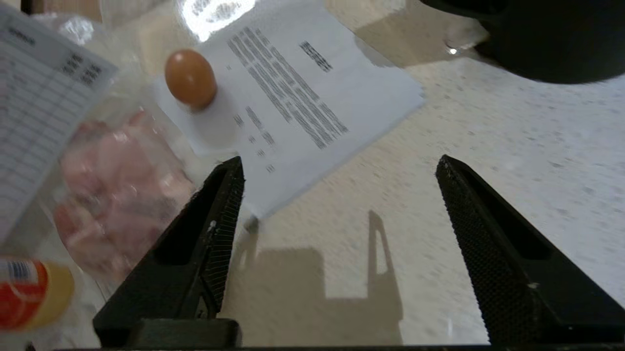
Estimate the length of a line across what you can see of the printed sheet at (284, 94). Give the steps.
Actual size ≈ 16.3 cm
Opposite edges: (203, 155), (357, 40)
Apparent size = √((357 - 203)² + (155 - 40)²) = 192 px
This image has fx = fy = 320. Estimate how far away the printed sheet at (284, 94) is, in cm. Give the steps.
Depth = focal length × actual size / apparent size = 320 × 16.3 / 192 = 27.2 cm
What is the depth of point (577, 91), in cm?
21.0
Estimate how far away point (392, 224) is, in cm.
21.3
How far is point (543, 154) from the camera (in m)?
0.203
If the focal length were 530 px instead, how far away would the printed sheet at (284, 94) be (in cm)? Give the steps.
Depth = focal length × actual size / apparent size = 530 × 16.3 / 192 = 45.0 cm
